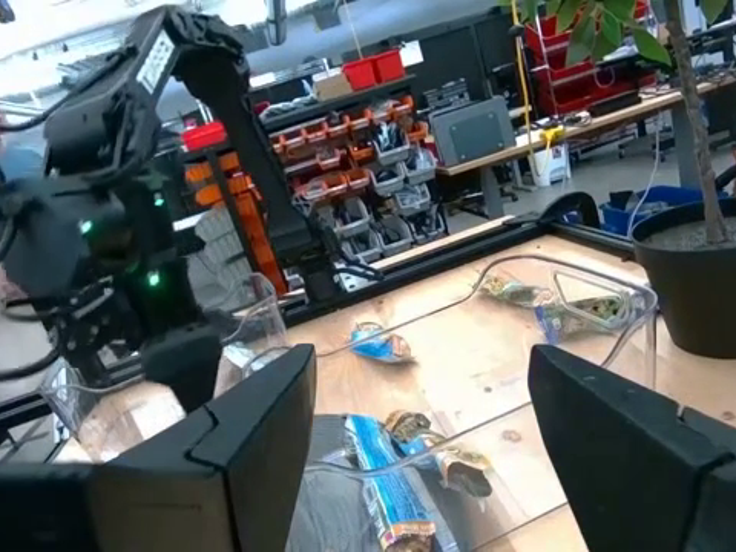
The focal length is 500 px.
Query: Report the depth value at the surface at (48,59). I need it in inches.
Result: ~166.8 inches
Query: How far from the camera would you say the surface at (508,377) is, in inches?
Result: ~17.3 inches
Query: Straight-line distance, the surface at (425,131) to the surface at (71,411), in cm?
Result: ~205.3 centimetres
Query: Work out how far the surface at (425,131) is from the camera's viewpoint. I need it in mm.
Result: ~2380 millimetres
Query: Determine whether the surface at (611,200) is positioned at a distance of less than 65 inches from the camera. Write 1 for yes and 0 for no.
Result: 0
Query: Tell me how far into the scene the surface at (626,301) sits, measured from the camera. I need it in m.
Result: ~0.468 metres
